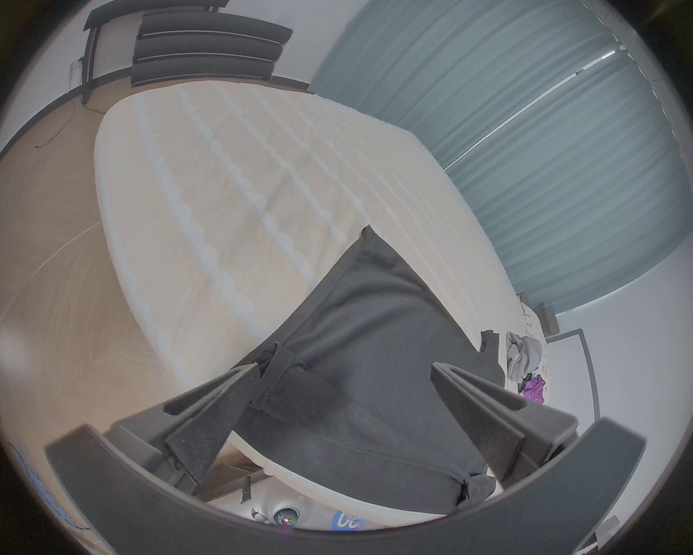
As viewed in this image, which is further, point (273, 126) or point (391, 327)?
point (273, 126)

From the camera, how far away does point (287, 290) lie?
18.3 centimetres

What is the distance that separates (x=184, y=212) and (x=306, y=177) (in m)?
0.176

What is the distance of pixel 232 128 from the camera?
0.691 feet

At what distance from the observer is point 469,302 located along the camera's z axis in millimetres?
435

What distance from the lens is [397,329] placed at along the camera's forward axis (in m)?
0.243

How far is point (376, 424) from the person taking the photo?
16.7 cm

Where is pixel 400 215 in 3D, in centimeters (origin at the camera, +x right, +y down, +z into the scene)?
(11.5, -13.0, 37.7)

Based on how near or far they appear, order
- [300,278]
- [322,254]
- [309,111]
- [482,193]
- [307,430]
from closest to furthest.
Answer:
[307,430], [300,278], [322,254], [309,111], [482,193]

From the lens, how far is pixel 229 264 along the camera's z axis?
15.7cm

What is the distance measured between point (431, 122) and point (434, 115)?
62 mm

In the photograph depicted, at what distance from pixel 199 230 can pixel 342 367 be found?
0.639ft

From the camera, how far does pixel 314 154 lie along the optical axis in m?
0.294

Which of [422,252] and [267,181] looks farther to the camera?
[422,252]

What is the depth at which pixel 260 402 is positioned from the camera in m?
0.124

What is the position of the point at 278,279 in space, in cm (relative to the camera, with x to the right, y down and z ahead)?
(-6.8, 0.2, 18.2)

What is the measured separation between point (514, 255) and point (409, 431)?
1759 mm

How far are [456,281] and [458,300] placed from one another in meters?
0.053

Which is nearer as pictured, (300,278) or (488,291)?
(300,278)

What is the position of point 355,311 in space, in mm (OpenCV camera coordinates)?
(11, 39, 214)

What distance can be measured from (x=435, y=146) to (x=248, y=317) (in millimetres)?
1715

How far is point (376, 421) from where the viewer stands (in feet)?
0.553

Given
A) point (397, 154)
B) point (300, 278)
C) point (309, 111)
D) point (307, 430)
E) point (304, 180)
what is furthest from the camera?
point (397, 154)
